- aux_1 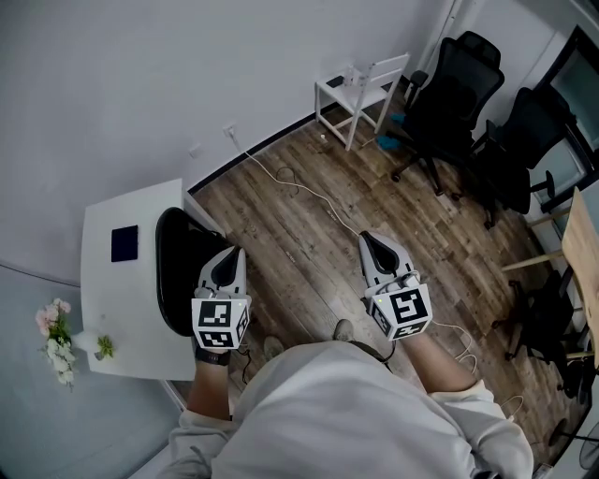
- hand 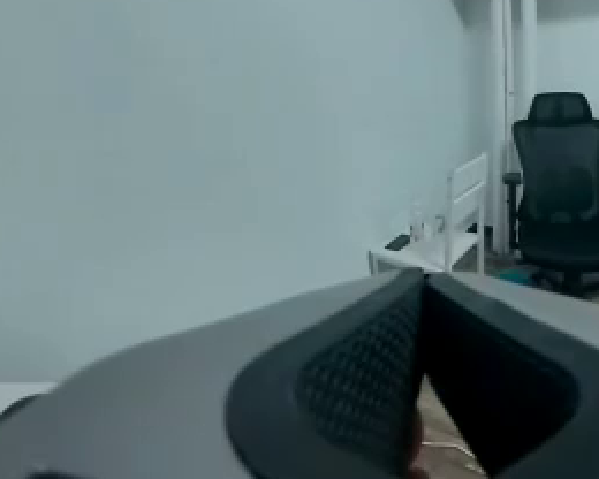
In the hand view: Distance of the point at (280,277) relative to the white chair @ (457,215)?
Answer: 0.72m
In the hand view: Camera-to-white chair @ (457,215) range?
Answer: 1.30m
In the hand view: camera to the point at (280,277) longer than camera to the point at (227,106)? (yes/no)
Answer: yes
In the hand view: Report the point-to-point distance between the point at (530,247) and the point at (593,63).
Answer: 1.25m
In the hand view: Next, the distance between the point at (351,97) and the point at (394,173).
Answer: 0.50m
